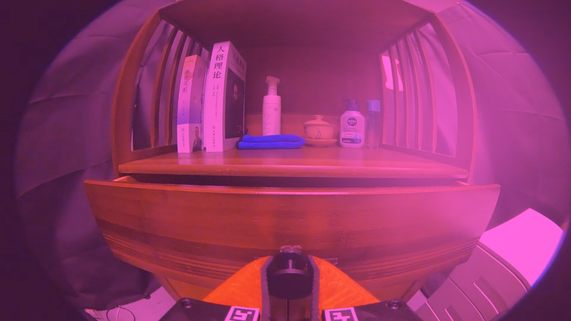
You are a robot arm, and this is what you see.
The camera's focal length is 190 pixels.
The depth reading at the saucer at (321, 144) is 0.433 m.
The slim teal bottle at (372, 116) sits 0.424 m from the camera.
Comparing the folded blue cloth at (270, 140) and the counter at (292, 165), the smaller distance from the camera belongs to the counter.
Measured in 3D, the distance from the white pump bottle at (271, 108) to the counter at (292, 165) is 0.282 m.
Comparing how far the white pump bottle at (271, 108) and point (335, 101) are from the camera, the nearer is the white pump bottle at (271, 108).
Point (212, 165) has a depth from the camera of 0.210 m.
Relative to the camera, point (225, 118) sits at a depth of 0.356 m.
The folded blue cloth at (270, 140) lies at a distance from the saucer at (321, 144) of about 0.120 m.
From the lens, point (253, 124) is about 0.547 m away.
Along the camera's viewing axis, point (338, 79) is 0.517 m out.
